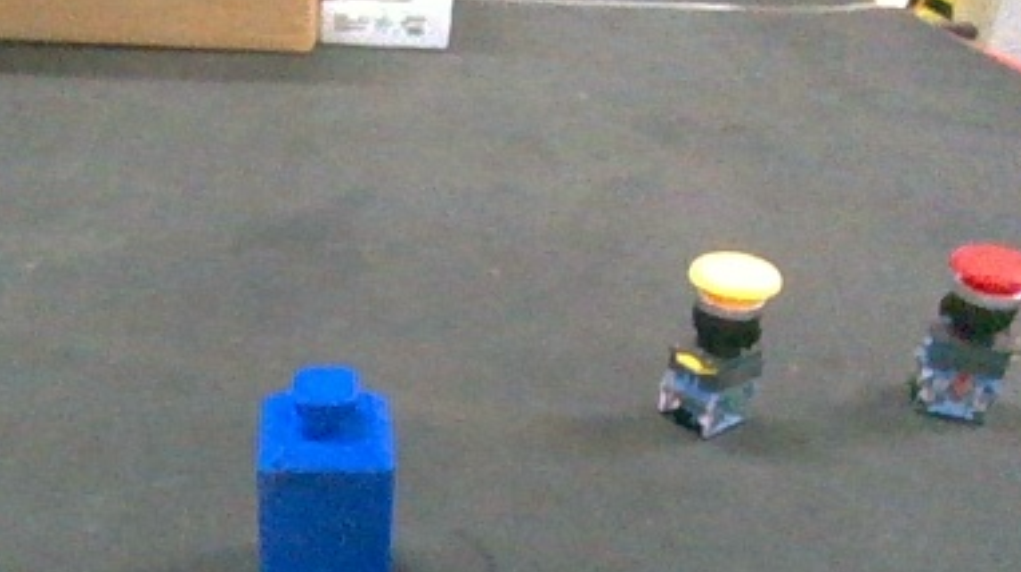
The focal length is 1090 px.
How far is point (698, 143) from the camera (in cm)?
92.4
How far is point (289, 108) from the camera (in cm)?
97.3
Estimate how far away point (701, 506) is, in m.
0.467
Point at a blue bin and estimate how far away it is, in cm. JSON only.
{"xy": [324, 431], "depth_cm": 37.4}
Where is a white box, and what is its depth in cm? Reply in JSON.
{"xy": [383, 25], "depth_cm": 117.2}
